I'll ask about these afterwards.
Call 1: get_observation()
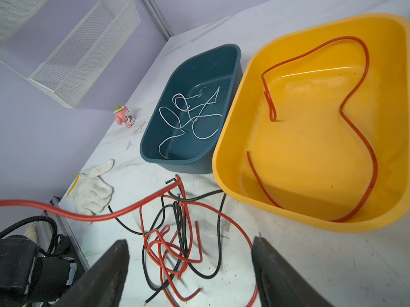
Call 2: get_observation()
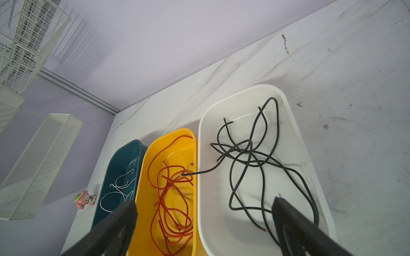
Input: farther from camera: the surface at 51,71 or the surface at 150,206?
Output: Comparing the surface at 51,71 with the surface at 150,206, the object at greater depth is the surface at 51,71.
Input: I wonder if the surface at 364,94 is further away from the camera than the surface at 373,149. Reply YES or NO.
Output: YES.
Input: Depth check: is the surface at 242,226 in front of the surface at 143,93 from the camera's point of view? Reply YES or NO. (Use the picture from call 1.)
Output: YES.
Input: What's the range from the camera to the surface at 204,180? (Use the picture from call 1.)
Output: The distance between the lens and the surface at 204,180 is 29.0 cm.
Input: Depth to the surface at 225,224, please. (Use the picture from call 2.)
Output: Measured from the camera, the surface at 225,224 is 24.2 cm away.
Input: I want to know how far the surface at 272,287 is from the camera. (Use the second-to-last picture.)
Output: The surface at 272,287 lies at roughly 8.1 cm from the camera.
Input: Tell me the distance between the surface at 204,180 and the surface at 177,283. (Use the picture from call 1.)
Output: Measured point to point, the surface at 204,180 and the surface at 177,283 are 13.9 cm apart.
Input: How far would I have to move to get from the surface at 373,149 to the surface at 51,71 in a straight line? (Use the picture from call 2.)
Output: Going straight from the surface at 373,149 to the surface at 51,71 covers 100.6 cm.
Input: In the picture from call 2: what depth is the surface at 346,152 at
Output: The depth at the surface at 346,152 is 20.1 cm.
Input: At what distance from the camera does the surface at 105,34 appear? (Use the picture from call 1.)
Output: The surface at 105,34 sits 40.8 cm from the camera.
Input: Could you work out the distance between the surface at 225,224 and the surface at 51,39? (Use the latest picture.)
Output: The estimated distance from the surface at 51,39 to the surface at 225,224 is 57.6 cm.
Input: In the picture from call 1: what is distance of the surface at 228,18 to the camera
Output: From where the picture was taken, the surface at 228,18 is about 52.3 cm away.
